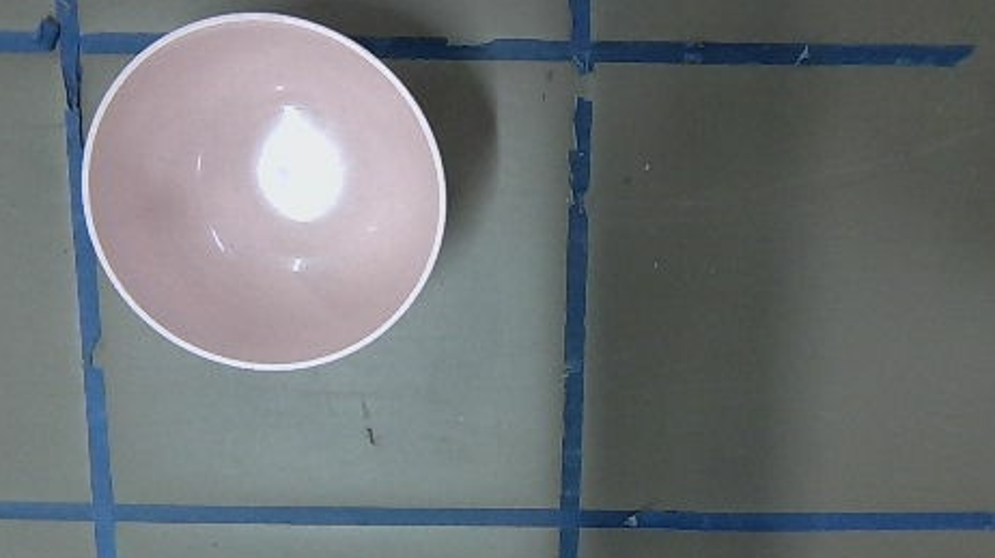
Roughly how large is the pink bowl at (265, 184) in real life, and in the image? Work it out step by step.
Real span ≈ 15.0 cm
Edge pixels: (82, 191), (444, 191)
Apparent span = 444 - 82 = 362 px
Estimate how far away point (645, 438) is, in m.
0.508
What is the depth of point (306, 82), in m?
0.460
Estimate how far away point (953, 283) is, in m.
0.492
